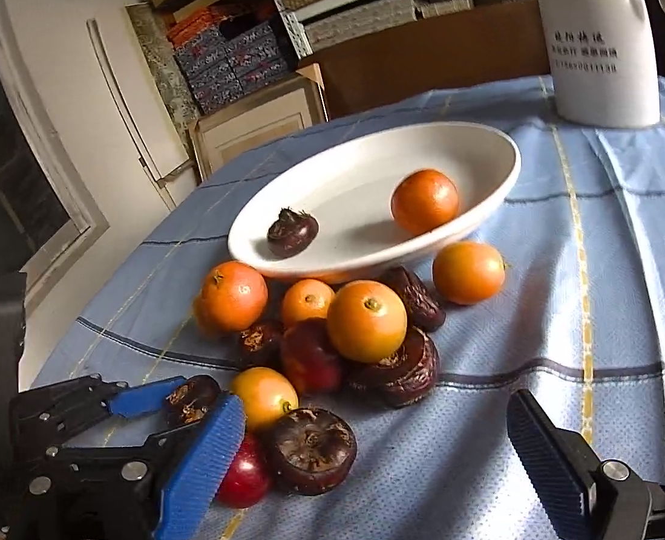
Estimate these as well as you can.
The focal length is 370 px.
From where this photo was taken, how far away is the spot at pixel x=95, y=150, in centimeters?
The camera sees the spot at pixel x=95, y=150 at a depth of 116.8 cm.
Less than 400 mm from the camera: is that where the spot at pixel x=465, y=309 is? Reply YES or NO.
YES
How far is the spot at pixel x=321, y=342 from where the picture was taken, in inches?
The z-distance from the camera to the spot at pixel x=321, y=342 is 7.0 in.
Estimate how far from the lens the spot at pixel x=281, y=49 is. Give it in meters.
From the viewpoint of this photo, the spot at pixel x=281, y=49 is 1.261 m away.
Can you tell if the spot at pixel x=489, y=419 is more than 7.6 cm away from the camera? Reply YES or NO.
YES
